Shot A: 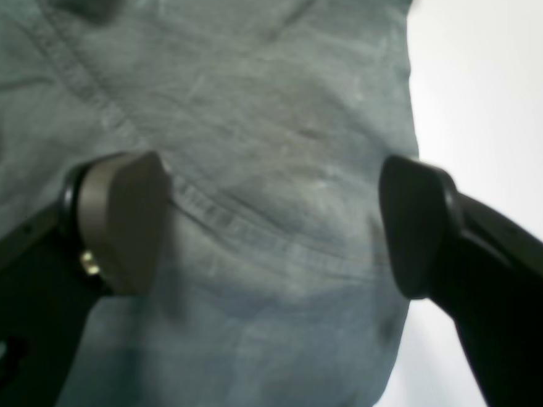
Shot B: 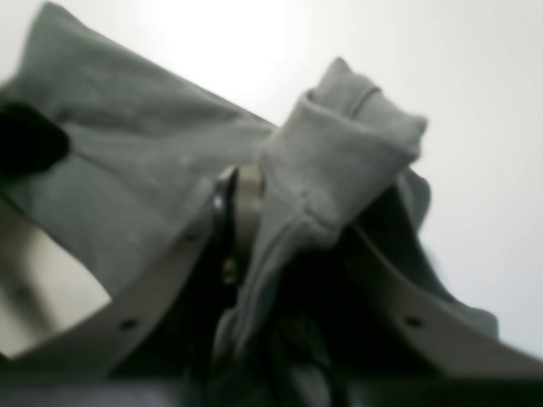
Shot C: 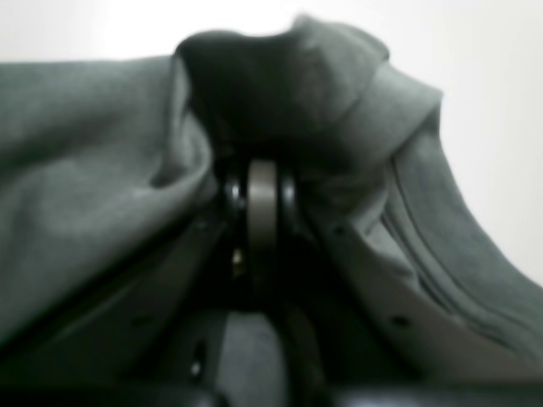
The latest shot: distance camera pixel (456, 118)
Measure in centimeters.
About 15.5 cm

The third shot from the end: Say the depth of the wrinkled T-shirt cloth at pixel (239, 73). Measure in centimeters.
About 10.3 cm

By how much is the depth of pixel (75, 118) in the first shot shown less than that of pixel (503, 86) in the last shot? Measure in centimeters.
7.4 cm

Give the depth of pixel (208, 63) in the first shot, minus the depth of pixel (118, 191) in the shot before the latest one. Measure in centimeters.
-11.6 cm

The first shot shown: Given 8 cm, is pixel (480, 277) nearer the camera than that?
Yes

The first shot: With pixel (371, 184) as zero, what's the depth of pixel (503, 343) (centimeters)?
About -5.7 cm

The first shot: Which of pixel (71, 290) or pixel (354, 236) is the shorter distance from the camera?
Pixel (71, 290)

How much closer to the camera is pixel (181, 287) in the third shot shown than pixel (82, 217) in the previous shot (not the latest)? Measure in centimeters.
16.3 cm

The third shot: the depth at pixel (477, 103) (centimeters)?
About 16.0 cm

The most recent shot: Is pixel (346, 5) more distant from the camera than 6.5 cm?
Yes

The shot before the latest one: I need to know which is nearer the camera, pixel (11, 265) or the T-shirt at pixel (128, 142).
The T-shirt at pixel (128, 142)

